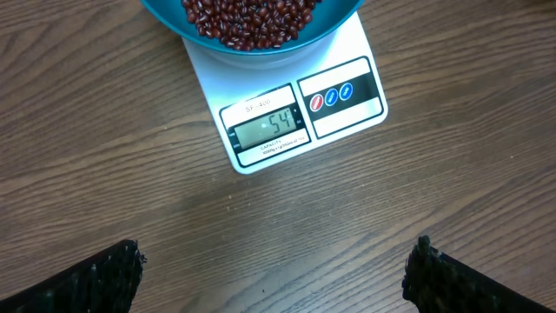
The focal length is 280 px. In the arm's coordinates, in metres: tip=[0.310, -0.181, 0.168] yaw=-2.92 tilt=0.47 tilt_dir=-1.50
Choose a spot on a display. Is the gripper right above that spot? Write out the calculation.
Display: at (274, 124)
Where the gripper would land: (264, 195)
Error right in the image ≈ 0.008 m
Error up in the image ≈ 0.064 m
Image right, in the arm's axes = (cos(yaw), sin(yaw)) = (cos(-2.92), sin(-2.92)) = (-0.976, -0.220)
Image up, in the arm's axes = (-sin(yaw), cos(yaw)) = (0.220, -0.976)
Move = error right × image right + error up × image up = 0.008 × (-0.976, -0.220) + 0.064 × (0.220, -0.976) = (0.006, -0.064) m
Target = tip + move = (0.310, -0.181) + (0.006, -0.064) = (0.316, -0.245) m
Length of the move = √(0.006² + (-0.064)²) = 0.064 m
Lined up (within 0.02 m)? 0.064 ≥ 0.02, so no
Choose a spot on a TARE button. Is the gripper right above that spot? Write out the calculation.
TARE button: at (346, 90)
Where the gripper would land: (264, 195)
Error right in the image ≈ 0.072 m
Error up in the image ≈ 0.096 m
Image right, in the arm's axes = (cos(yaw), sin(yaw)) = (cos(-2.92), sin(-2.92)) = (-0.976, -0.220)
Image up, in the arm's axes = (-sin(yaw), cos(yaw)) = (0.220, -0.976)
Move = error right × image right + error up × image up = 0.072 × (-0.976, -0.220) + 0.096 × (0.220, -0.976) = (-0.049, -0.110) m
Target = tip + move = (0.310, -0.181) + (-0.049, -0.110) = (0.261, -0.291) m
Length of the move = √((-0.049)² + (-0.110)²) = 0.120 m
Lined up (within 0.02 m)? 0.120 ≥ 0.02, so no
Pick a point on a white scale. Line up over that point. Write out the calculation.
White scale: at (294, 99)
Where the gripper would land: (264, 195)
Error right in the image ≈ 0.025 m
Error up in the image ≈ 0.087 m
Image right, in the arm's axes = (cos(yaw), sin(yaw)) = (cos(-2.92), sin(-2.92)) = (-0.976, -0.220)
Image up, in the arm's axes = (-sin(yaw), cos(yaw)) = (0.220, -0.976)
Move = error right × image right + error up × image up = 0.025 × (-0.976, -0.220) + 0.087 × (0.220, -0.976) = (-0.005, -0.090) m
Target = tip + move = (0.310, -0.181) + (-0.005, -0.090) = (0.305, -0.271) m
Length of the move = √((-0.005)² + (-0.090)²) = 0.090 m
Lined up before the move (within 0.02 m)? 0.090 ≥ 0.02, so no
